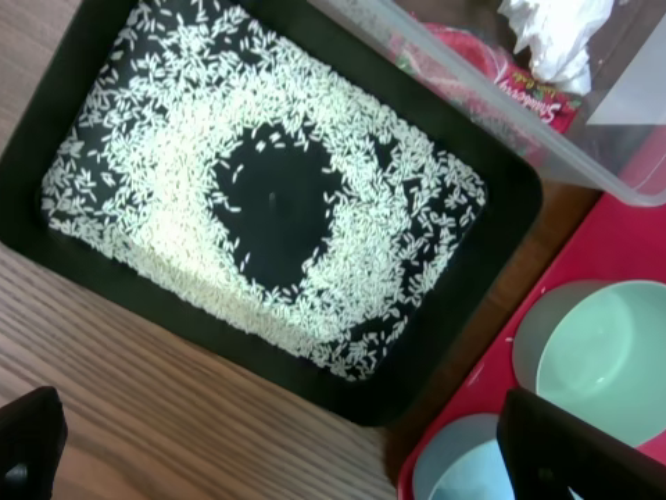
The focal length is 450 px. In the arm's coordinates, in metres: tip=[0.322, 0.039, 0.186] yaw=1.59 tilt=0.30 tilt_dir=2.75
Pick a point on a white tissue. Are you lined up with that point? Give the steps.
White tissue: at (554, 25)
Where the gripper would land: (246, 249)
Error right in the image ≈ 0.170 m
Error up in the image ≈ 0.132 m
Image right, in the arm's axes = (cos(yaw), sin(yaw)) = (cos(1.59), sin(1.59)) = (-0.019, 1.000)
Image up, in the arm's axes = (-sin(yaw), cos(yaw)) = (-1.000, -0.019)
Move = error right · image right + error up · image up = 0.170 · (-0.019, 1.000) + 0.132 · (-1.000, -0.019) = (-0.135, 0.167) m
Target = tip + move = (0.322, 0.039) + (-0.135, 0.167) = (0.187, 0.206) m
Distance to move = √((-0.135)² + 0.167²) = 0.215 m
Lined up (within 0.02 m)? 0.215 ≥ 0.02, so no
